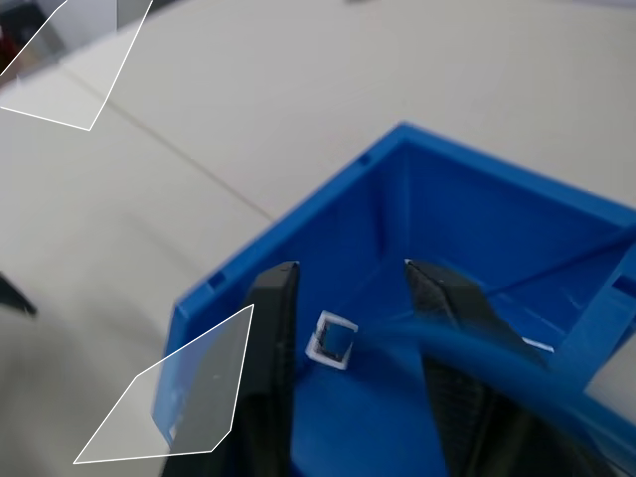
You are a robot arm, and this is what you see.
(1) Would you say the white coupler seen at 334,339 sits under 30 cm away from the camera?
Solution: yes
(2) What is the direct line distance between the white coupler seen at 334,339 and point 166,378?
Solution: About 8.7 cm apart.
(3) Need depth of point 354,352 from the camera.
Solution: The camera is 21.6 cm from point 354,352.
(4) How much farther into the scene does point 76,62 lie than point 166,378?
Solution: Around 44.5 cm, I think.
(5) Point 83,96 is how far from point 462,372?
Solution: It's about 61.2 cm.
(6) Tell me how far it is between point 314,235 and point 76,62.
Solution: My estimate is 63.6 cm.
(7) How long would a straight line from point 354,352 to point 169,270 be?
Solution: roughly 16.2 cm
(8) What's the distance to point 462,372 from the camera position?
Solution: Roughly 6.7 cm.
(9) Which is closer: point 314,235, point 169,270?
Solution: It's point 314,235.
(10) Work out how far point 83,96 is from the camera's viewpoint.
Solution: It's about 52.6 cm away.
